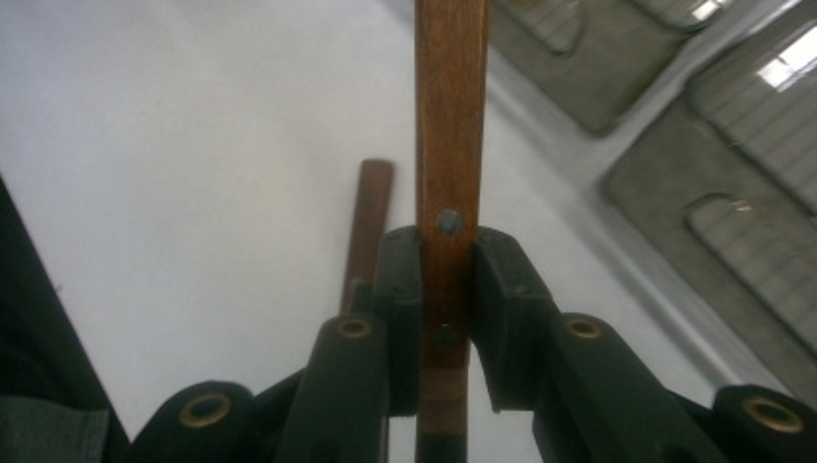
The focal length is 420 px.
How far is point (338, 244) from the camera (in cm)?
20.5
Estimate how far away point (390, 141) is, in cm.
21.7
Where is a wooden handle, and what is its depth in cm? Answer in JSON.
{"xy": [451, 20], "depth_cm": 7.6}
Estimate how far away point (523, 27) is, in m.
0.192
